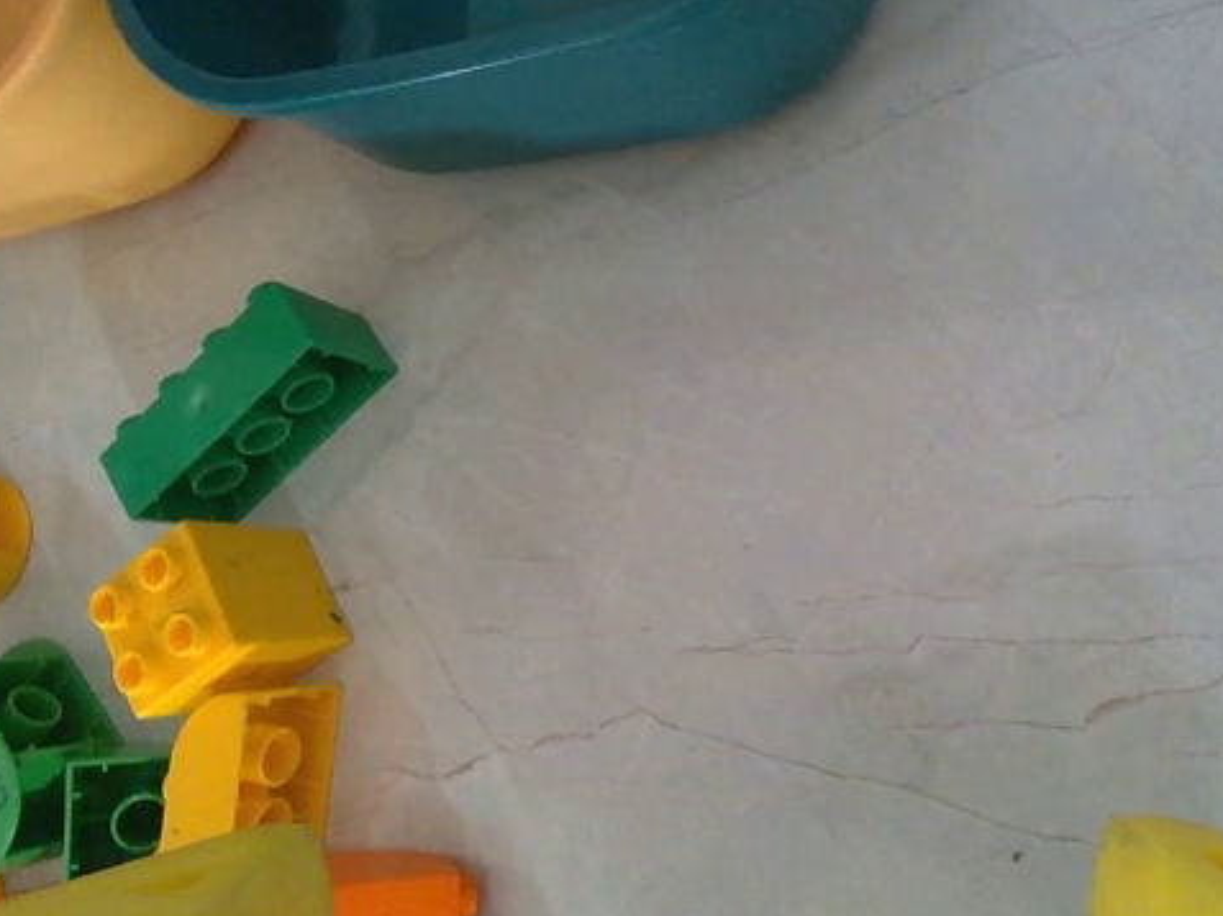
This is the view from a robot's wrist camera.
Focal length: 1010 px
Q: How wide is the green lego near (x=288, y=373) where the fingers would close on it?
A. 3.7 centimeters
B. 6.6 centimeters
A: A. 3.7 centimeters
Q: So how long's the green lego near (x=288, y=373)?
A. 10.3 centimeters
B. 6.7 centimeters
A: B. 6.7 centimeters
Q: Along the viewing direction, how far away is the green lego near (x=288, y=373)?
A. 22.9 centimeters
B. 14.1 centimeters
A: A. 22.9 centimeters
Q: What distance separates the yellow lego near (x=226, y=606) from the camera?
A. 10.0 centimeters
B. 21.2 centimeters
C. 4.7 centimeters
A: B. 21.2 centimeters
